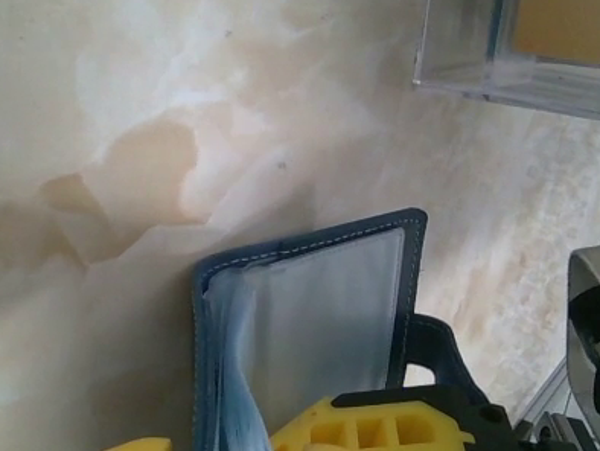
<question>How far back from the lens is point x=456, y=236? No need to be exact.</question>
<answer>Approximately 0.29 m.</answer>
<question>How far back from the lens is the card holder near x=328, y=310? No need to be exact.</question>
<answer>Approximately 0.18 m.</answer>
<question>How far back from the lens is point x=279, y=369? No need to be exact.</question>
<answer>Approximately 0.17 m.</answer>
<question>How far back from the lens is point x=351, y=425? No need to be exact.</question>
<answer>Approximately 0.17 m.</answer>
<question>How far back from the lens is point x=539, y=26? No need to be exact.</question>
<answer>Approximately 0.19 m.</answer>
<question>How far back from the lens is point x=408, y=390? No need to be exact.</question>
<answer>Approximately 0.18 m.</answer>
